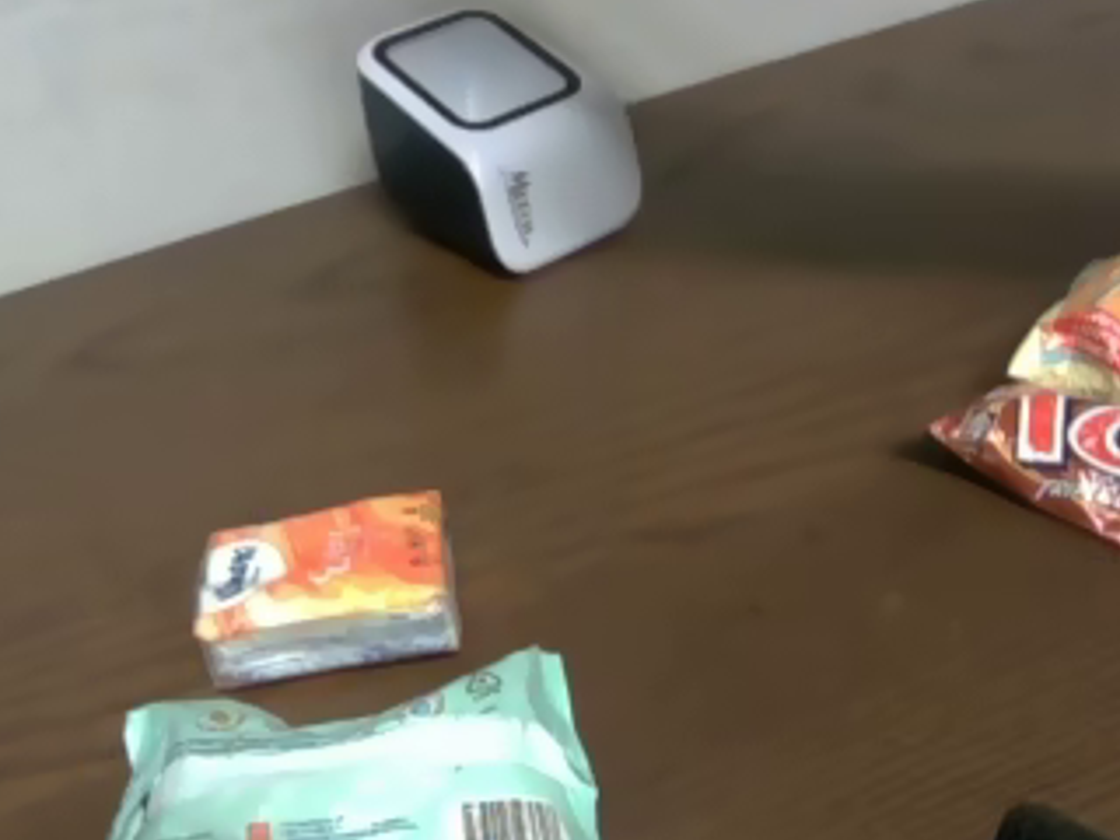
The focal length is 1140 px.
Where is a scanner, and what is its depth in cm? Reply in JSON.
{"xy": [502, 138], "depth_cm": 49.0}
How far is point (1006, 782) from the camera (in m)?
0.269
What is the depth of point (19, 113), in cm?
54.8
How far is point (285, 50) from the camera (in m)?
0.578
